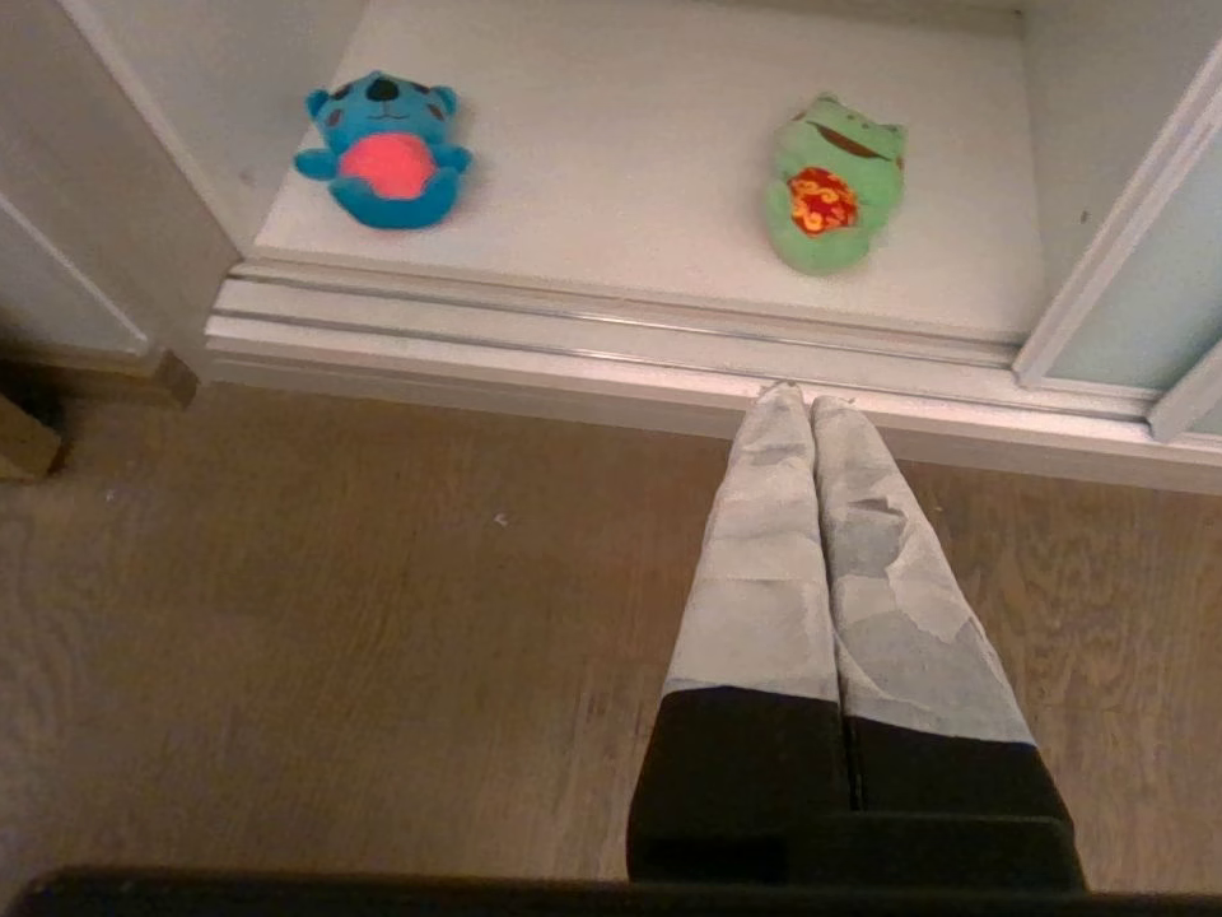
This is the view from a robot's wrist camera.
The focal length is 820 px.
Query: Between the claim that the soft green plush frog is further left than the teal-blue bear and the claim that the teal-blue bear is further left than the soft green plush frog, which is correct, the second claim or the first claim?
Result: the second claim
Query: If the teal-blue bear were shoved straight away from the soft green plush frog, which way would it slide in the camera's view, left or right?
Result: left
